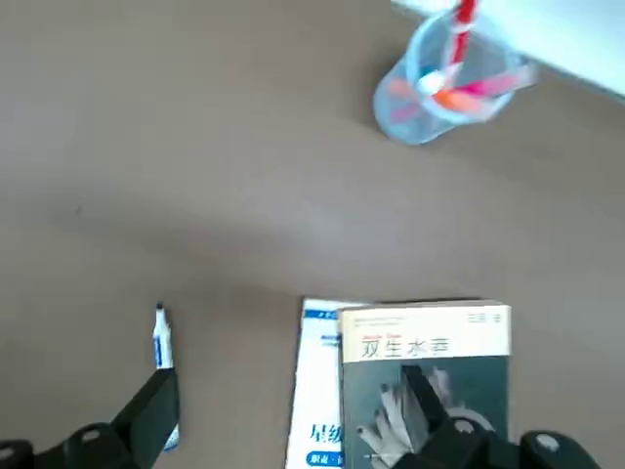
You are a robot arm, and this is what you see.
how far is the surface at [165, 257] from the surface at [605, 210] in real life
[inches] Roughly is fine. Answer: I'd say 18in.
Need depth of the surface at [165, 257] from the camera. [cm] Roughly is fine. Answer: The camera is 36cm from the surface at [165, 257].
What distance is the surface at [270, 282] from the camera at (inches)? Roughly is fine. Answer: Roughly 15in.
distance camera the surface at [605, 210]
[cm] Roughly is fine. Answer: Depth: 41cm.
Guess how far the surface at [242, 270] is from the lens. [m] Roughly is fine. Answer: Estimated at 0.37m.
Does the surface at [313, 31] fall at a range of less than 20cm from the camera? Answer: Nope
